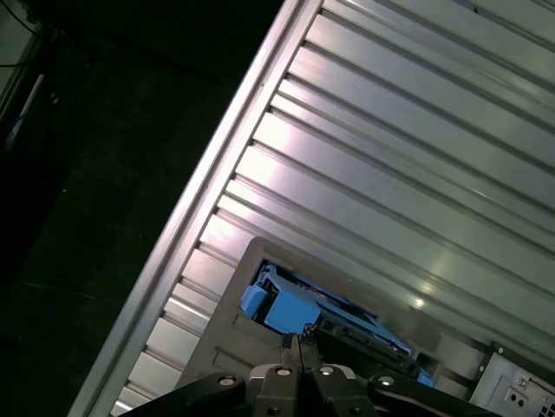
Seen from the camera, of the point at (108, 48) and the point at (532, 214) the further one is the point at (108, 48).
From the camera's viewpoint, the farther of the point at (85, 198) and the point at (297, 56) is the point at (85, 198).
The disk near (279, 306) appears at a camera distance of 195 mm.
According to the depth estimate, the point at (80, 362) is 1152 mm from the camera.
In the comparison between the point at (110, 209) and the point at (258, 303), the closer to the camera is the point at (258, 303).
